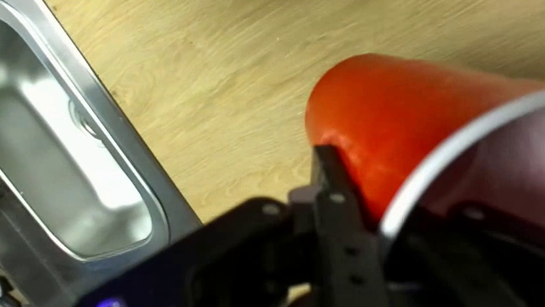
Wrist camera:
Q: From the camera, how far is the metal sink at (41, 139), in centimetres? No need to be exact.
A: Approximately 72 centimetres
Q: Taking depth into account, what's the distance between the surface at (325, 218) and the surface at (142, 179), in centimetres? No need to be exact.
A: Approximately 55 centimetres
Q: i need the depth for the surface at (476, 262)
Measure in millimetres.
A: Approximately 99 millimetres
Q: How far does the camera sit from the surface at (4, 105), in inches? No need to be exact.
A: Approximately 29 inches
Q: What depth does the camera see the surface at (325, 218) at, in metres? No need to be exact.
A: Approximately 0.12 metres
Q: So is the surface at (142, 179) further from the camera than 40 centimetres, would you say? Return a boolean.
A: True
